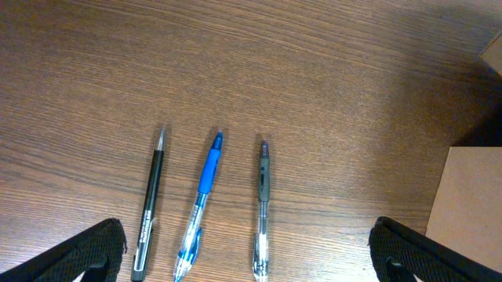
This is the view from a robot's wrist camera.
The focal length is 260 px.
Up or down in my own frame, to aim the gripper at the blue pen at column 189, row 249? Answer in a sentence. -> To aim directly at the blue pen at column 189, row 249, the end effector must shift, in its own frame, down.
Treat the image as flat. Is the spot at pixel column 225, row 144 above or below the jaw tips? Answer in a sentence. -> The spot at pixel column 225, row 144 appears above the jaw tips in the image.
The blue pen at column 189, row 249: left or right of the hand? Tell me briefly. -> Hmm, left.
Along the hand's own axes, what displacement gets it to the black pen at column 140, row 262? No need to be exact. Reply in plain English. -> 4 inches to the left, 5 inches down and 3 inches forward from the fingertips.
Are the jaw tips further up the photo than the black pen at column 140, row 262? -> Yes.
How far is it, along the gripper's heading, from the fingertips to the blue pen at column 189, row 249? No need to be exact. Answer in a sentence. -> It's 4 inches.
